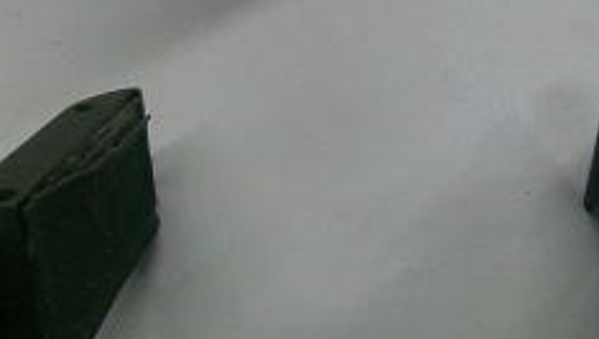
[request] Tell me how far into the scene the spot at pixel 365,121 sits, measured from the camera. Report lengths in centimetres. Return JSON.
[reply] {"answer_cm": 10.7}
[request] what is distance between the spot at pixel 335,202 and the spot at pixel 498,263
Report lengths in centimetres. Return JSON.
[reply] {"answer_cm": 3.1}
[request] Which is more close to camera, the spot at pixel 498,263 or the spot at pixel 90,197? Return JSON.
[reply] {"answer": "spot at pixel 90,197"}
